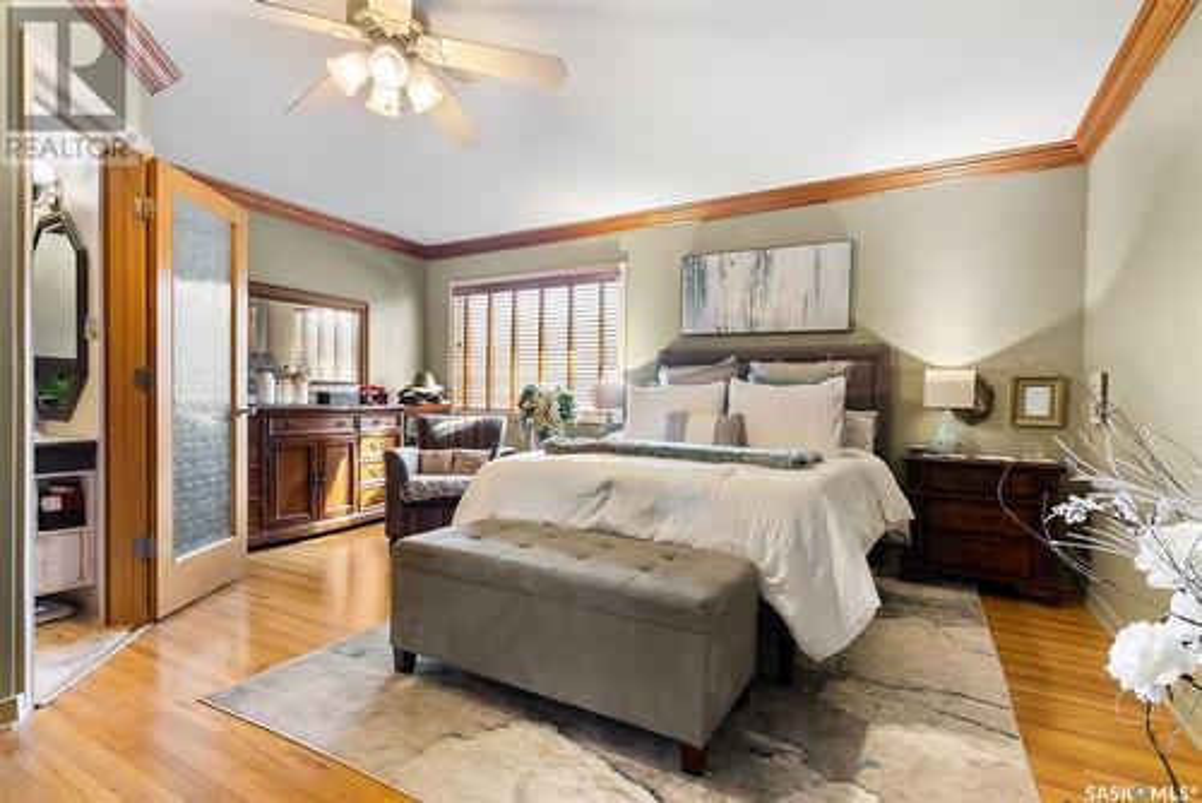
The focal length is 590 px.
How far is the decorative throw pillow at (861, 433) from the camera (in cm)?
362.3
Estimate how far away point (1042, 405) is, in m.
3.447
